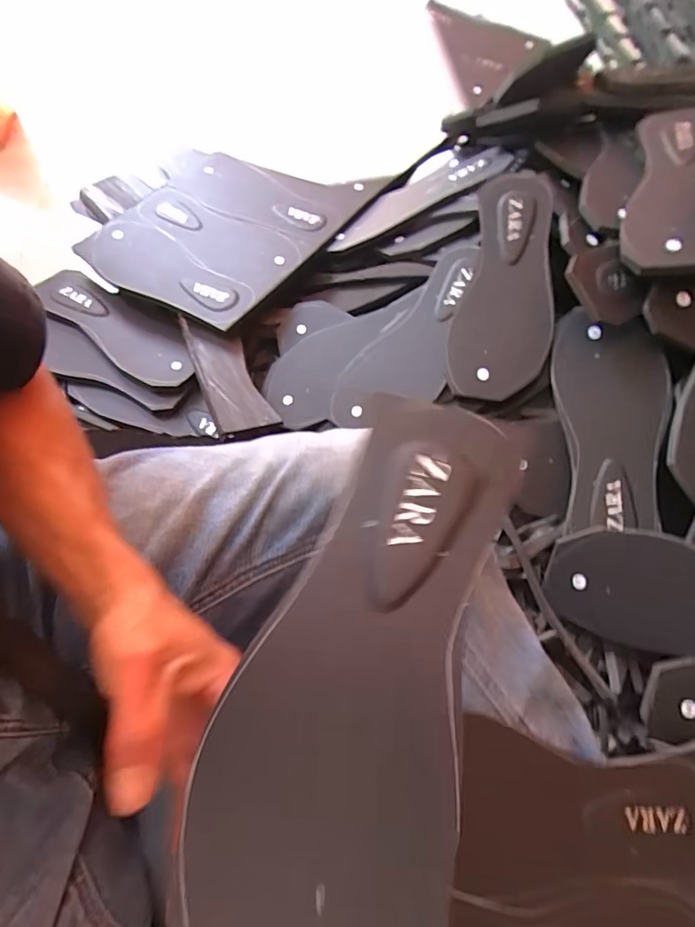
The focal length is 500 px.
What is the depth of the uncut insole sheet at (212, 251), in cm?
65.8
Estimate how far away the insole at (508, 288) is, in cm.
52.8
